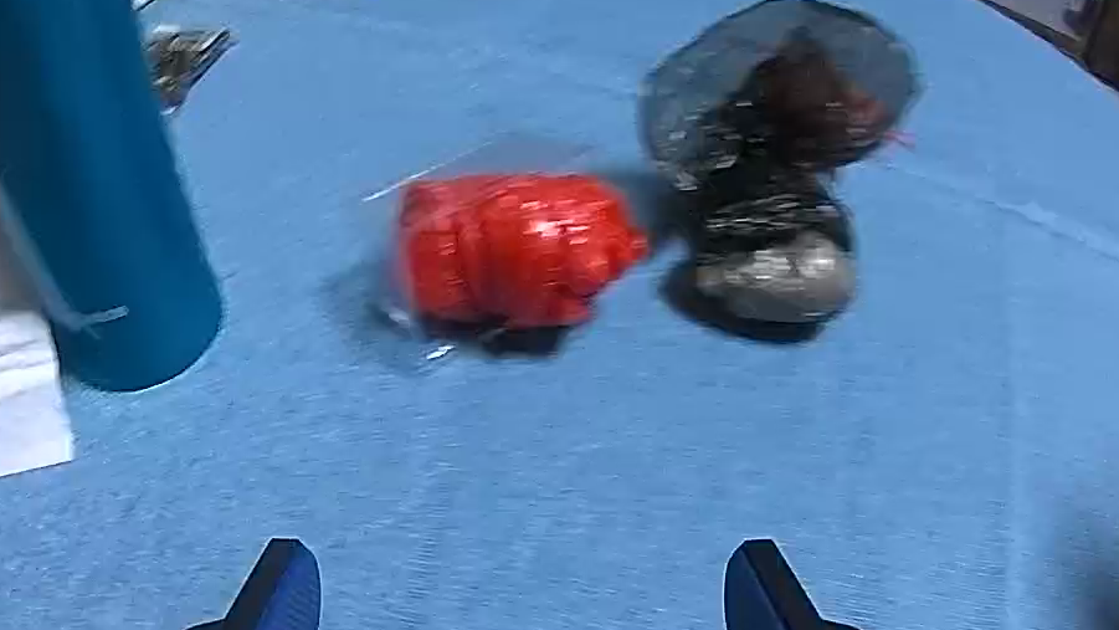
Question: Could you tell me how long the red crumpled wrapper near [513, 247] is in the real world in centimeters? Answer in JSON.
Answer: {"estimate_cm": 8.7}

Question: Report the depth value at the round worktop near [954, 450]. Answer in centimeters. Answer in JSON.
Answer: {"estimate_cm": 23.7}

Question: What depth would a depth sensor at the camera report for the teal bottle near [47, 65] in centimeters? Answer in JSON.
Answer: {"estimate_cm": 15.8}

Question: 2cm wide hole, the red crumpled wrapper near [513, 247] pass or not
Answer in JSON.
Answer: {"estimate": false}

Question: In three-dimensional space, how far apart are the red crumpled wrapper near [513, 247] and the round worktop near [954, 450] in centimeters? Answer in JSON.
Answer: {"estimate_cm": 16.9}

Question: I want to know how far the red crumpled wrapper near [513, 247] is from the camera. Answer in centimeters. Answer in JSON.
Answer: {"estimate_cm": 23.4}

